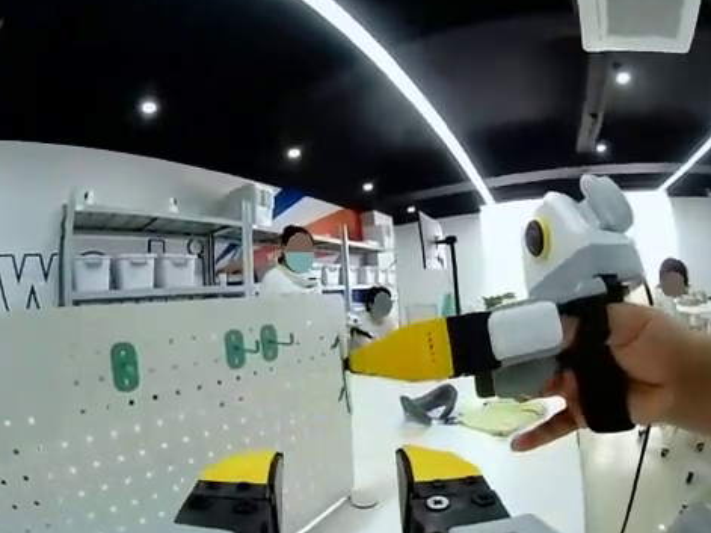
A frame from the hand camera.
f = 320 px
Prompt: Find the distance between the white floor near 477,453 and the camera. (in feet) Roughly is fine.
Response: 2 ft

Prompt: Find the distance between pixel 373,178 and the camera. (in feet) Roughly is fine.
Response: 15 ft

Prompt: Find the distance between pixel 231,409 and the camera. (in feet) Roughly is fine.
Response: 1 ft

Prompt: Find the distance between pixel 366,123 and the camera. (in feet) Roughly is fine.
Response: 11 ft

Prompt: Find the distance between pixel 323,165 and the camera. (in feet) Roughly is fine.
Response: 13 ft

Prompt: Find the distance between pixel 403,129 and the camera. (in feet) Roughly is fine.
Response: 11 ft

